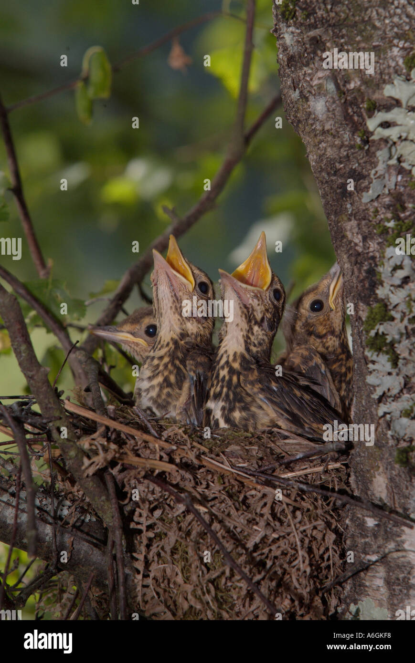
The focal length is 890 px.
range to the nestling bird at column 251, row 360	0.491 meters
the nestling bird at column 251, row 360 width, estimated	0.050 meters
